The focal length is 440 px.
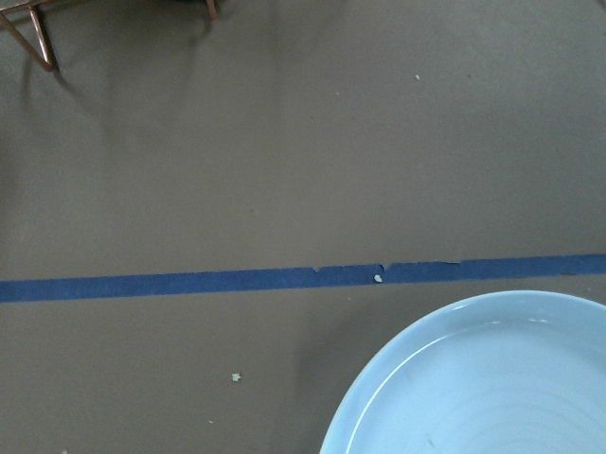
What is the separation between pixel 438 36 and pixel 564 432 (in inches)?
8.02

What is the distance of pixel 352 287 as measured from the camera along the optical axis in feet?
0.675

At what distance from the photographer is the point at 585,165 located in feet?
0.737

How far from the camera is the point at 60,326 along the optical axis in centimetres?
19.6

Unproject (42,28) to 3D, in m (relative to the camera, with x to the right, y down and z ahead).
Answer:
(-0.138, -0.106, 0.231)

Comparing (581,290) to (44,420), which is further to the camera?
(581,290)

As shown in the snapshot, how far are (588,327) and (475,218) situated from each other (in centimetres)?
6.7

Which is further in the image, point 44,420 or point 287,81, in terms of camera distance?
point 287,81

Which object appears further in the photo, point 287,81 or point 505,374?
point 287,81

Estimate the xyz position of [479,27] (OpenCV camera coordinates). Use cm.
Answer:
(9.8, -11.1, 24.2)

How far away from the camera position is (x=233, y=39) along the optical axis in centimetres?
23.4

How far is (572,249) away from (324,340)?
0.129 m

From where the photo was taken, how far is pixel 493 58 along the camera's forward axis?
0.238 meters

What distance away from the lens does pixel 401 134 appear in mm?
225

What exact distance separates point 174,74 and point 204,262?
10.1cm

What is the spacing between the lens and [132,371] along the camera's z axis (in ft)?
0.632

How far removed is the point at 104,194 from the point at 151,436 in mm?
112

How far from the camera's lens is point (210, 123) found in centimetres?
22.2

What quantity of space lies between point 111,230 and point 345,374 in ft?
0.417

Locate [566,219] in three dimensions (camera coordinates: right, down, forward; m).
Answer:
(0.131, -0.004, 0.217)

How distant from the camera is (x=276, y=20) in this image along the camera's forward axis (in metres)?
0.238
